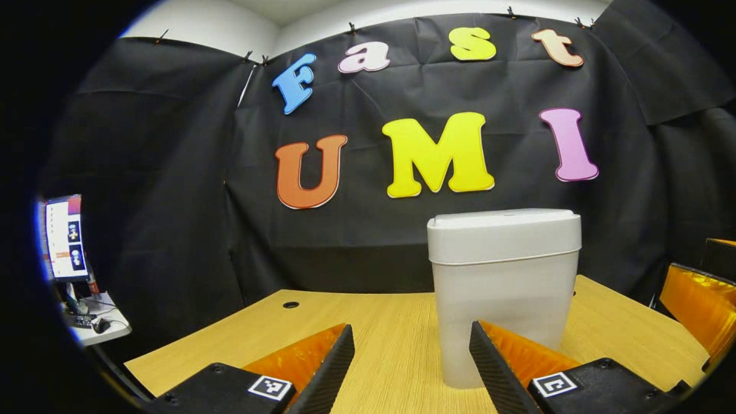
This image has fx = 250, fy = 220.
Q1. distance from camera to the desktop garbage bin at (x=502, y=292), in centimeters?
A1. 21.6 cm

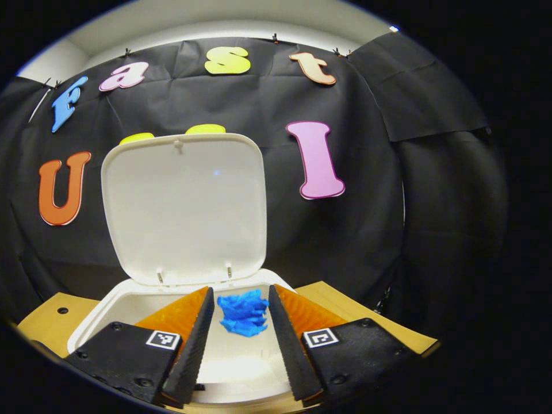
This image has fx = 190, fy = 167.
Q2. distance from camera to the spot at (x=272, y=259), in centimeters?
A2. 61.2 cm

